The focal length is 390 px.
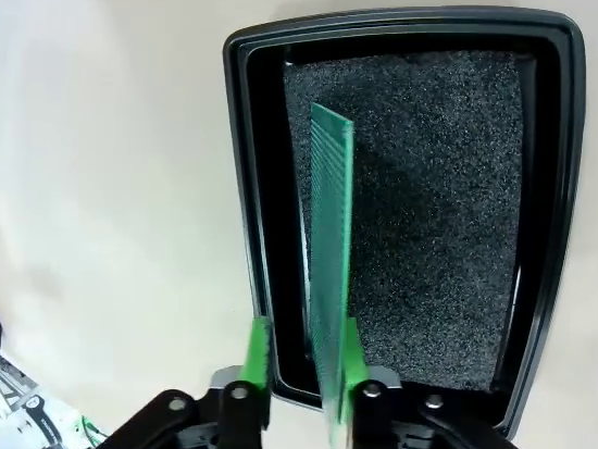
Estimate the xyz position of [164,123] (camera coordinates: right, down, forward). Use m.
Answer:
(-0.079, -0.060, 0.218)

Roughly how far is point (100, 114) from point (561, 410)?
13.51 inches

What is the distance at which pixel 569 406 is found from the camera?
0.162m

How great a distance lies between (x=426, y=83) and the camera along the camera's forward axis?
143mm

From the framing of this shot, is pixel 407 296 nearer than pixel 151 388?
Yes

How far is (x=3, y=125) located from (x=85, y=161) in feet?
0.513

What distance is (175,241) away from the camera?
9.67 inches

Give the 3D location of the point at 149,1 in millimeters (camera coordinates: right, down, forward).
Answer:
(-87, -133, 194)

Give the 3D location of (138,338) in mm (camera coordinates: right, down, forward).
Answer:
(-137, 98, 307)

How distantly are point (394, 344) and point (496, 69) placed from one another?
0.136 metres

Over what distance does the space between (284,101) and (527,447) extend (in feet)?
0.782

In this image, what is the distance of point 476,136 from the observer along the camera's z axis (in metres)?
0.142

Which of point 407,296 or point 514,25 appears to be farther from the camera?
point 407,296

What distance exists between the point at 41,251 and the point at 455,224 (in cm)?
38.1

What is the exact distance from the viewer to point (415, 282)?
173mm

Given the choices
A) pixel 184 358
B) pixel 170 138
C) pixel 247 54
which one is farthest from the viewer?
pixel 184 358

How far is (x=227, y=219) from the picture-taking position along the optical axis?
22.0 cm

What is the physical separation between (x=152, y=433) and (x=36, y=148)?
313 mm

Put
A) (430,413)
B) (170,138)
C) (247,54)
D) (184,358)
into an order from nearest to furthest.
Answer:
(430,413)
(247,54)
(170,138)
(184,358)

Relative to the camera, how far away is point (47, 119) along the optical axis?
0.890 ft

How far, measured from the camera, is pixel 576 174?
0.112m

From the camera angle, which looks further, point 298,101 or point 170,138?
point 170,138

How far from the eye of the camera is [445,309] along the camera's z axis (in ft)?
0.563
